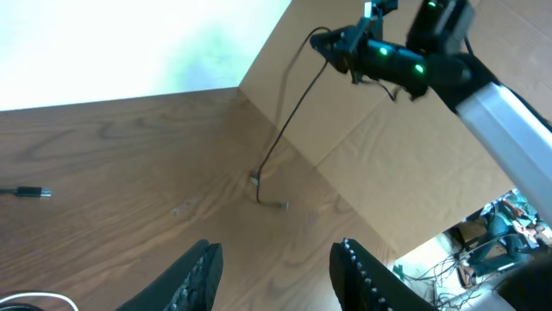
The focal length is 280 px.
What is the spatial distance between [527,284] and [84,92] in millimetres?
756

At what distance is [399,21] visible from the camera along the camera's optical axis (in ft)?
2.462

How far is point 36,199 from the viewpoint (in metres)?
0.421

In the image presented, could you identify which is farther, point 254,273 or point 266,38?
point 266,38

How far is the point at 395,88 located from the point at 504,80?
0.825ft

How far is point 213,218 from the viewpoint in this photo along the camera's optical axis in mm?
589

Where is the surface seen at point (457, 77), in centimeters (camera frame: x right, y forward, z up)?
(21.5, 33.3, 9.4)

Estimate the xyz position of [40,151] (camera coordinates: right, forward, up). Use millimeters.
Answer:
(-404, 472, 7)

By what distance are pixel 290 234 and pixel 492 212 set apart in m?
3.210

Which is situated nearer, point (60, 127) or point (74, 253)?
point (74, 253)

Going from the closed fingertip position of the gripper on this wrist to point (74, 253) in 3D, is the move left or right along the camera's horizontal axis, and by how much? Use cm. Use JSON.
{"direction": "left", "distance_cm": 29.6}

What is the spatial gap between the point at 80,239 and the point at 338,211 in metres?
0.677

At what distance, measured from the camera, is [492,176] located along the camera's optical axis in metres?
0.741

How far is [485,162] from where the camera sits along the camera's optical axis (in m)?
0.740

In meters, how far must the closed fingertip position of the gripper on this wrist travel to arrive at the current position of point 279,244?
0.576

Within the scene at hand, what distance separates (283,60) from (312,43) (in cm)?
45.9

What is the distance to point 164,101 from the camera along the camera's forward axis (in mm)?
746

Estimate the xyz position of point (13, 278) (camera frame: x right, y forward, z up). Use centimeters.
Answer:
(-33.3, 35.0, -15.4)

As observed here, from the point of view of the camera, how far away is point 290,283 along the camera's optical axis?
0.591 metres

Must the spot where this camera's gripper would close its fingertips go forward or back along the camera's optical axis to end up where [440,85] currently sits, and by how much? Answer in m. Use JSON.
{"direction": "forward", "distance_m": 0.256}

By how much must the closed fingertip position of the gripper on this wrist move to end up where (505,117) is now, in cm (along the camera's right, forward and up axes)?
(25.6, 21.5, 7.6)

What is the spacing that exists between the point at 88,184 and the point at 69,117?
162mm

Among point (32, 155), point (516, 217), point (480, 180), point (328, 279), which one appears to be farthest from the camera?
point (516, 217)

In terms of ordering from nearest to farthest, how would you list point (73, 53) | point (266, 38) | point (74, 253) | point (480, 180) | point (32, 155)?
point (74, 253) < point (32, 155) < point (73, 53) < point (480, 180) < point (266, 38)

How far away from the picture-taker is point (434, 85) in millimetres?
358

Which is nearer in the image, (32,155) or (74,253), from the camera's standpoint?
(74,253)

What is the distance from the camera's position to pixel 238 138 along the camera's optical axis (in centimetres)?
83.3
